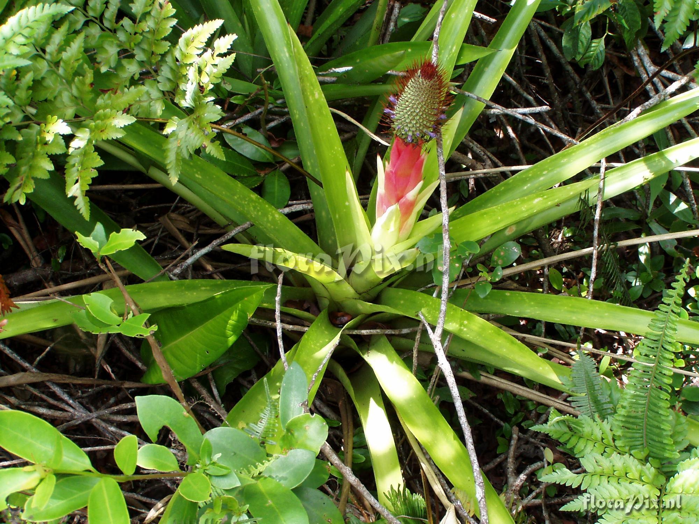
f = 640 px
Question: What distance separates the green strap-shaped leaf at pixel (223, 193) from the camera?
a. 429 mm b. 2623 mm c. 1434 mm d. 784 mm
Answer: d

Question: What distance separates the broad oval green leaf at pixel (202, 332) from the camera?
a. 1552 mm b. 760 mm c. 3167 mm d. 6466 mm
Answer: b

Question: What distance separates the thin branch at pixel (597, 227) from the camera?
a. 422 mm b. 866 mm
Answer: b

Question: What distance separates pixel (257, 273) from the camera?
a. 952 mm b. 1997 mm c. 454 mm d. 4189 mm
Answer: a

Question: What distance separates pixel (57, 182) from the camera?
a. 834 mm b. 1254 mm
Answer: a

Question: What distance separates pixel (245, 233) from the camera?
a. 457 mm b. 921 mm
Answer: b

